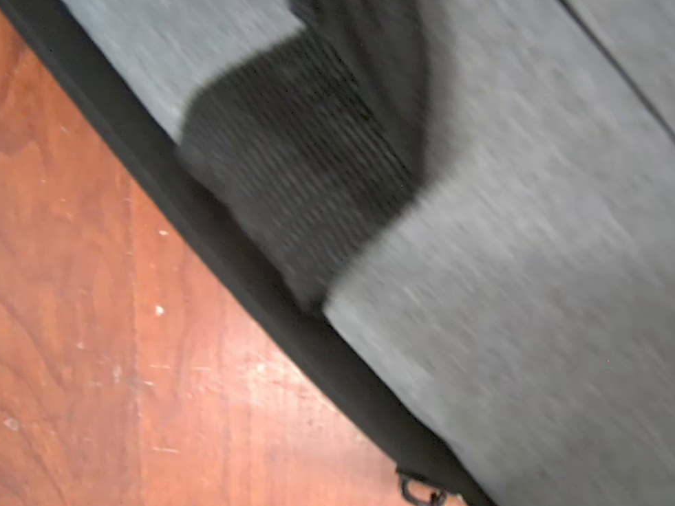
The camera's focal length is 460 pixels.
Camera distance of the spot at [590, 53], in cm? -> 6.9 centimetres.
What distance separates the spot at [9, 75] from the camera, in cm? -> 15.7 centimetres.
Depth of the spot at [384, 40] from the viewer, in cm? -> 7.8 centimetres.
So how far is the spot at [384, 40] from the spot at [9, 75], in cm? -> 12.4 centimetres.
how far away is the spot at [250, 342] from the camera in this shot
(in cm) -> 13.8 centimetres.
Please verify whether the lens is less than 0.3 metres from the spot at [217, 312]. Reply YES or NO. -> YES.
